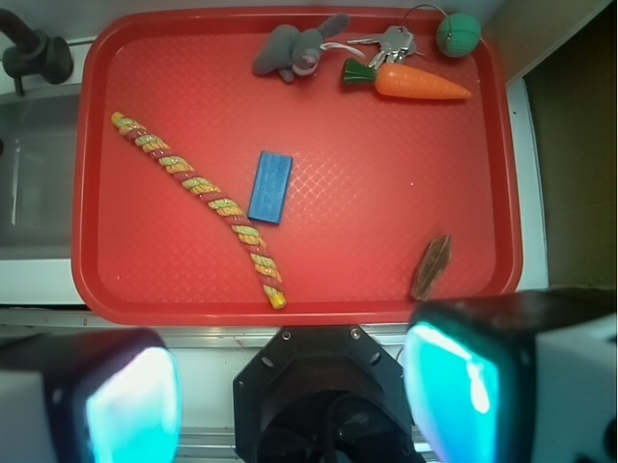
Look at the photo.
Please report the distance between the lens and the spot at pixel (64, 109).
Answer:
approximately 301 millimeters
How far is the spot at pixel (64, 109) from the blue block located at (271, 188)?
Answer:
approximately 227 millimeters
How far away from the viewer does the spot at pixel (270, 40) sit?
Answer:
approximately 282 millimeters
